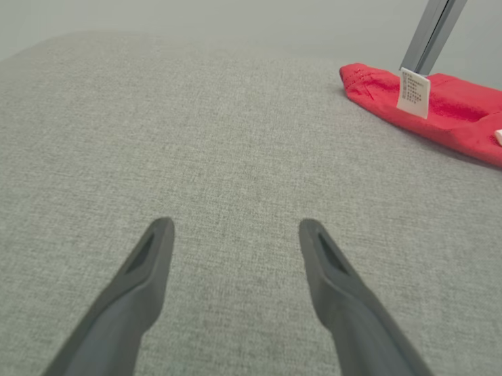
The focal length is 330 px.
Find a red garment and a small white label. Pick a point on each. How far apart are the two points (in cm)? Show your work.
Red garment: pixel (472, 109), depth ≈ 25.7 cm
Small white label: pixel (414, 84), depth ≈ 22.6 cm
Difference in the image plane ≈ 6.2 cm
Depth difference = 25.7 - 22.6 = 3.1 cm
Straight-line distance = sqrt(difference in the image plane^2 + depth difference^2) = sqrt(6.2^2 + 3.1^2) = 6.9 cm
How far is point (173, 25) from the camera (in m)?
0.661
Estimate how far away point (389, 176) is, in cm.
20.0
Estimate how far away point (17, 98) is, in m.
0.244
